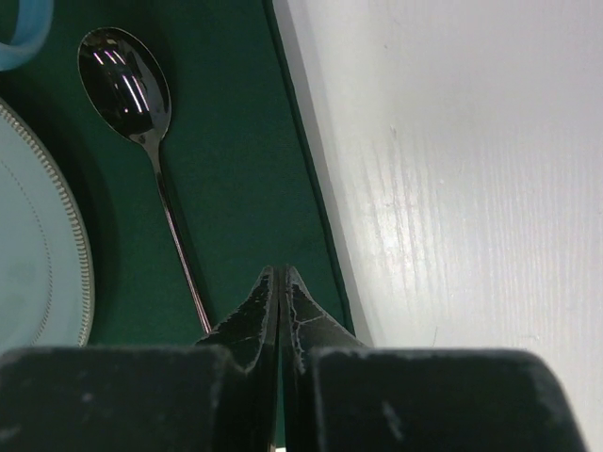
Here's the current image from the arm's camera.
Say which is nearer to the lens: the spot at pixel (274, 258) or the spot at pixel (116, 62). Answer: the spot at pixel (116, 62)
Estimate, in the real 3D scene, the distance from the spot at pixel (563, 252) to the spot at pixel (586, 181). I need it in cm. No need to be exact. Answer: 4 cm
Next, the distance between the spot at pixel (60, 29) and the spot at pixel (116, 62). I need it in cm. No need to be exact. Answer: 5 cm
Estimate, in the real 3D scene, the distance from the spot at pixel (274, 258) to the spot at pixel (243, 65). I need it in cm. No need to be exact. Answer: 9 cm
